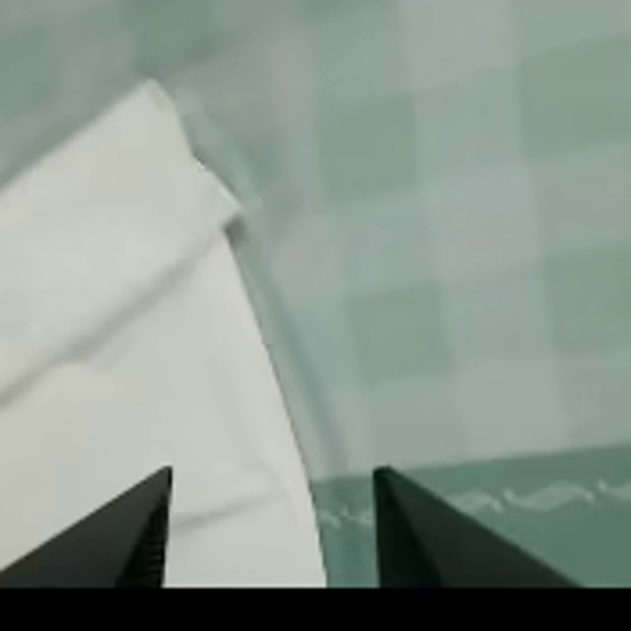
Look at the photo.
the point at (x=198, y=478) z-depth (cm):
38.8
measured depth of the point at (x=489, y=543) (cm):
15.1
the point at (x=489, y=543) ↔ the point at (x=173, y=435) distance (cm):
26.0
